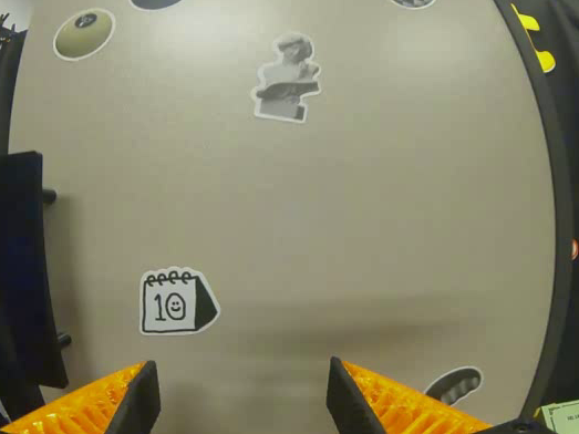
The depth at point <237, 420> is 0.184 m.
Along the camera's viewing axis, point <478, 143> is 0.194 m out.
In this image, the depth of point <404, 28> is roughly 0.192 m.
The Euclidean distance from point <395, 39> to point <114, 239> measures 0.217 m.
From the lens, point <498, 206> is about 0.194 m away.
